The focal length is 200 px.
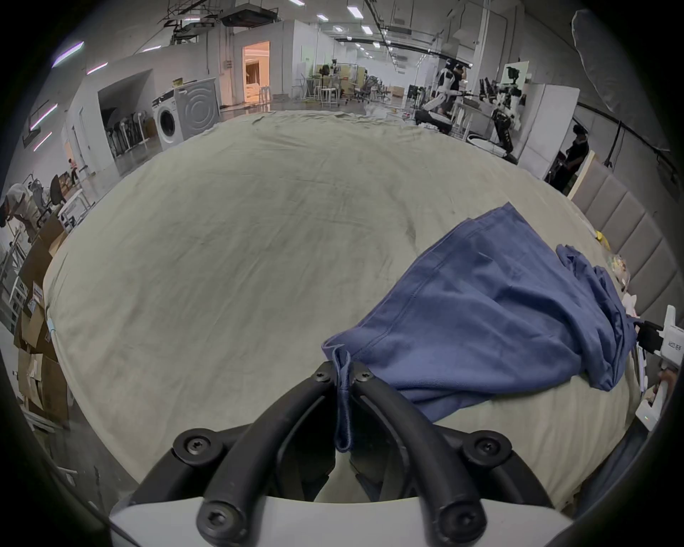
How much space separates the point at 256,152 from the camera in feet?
1.15

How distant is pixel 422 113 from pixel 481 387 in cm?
416.3

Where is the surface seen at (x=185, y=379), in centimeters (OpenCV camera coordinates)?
(-11.5, 7.8, 10.6)

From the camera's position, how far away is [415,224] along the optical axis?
0.23m

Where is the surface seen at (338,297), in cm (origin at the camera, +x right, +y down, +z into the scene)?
(-0.3, 1.9, 16.1)

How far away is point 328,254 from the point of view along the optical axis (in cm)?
18.9

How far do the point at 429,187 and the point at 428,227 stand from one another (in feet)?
0.37

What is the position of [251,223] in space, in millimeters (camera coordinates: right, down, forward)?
(-102, -57, 210)

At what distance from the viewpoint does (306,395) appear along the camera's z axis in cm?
7.3

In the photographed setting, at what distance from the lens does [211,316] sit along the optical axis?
0.459 ft

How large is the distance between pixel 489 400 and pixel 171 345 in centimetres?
26.1

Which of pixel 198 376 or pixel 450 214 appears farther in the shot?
pixel 450 214

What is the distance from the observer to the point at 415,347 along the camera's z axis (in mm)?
139

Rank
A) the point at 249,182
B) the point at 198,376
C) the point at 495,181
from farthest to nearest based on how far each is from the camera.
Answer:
the point at 495,181
the point at 249,182
the point at 198,376

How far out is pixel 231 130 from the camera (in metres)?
0.51

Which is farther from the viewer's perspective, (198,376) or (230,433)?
(198,376)

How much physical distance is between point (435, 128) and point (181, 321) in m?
3.62

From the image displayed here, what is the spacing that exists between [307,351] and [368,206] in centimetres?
18.5

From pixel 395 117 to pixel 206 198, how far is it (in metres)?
4.83

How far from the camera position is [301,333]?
5.53 inches

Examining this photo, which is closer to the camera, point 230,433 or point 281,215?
point 230,433

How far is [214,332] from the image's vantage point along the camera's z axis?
13.2cm

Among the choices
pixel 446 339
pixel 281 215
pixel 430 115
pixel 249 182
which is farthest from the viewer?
pixel 430 115
